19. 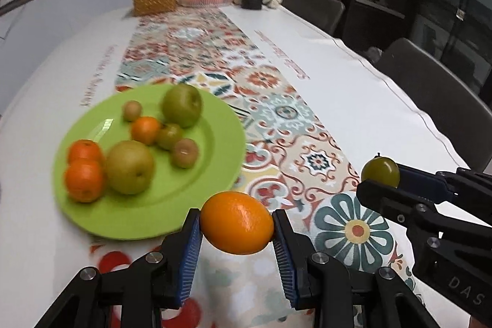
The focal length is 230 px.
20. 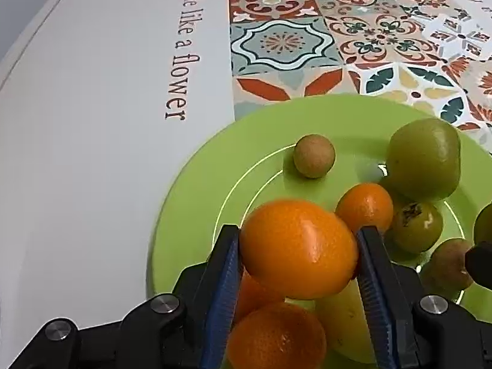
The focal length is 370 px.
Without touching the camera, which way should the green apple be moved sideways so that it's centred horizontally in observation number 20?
left
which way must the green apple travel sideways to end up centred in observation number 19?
right
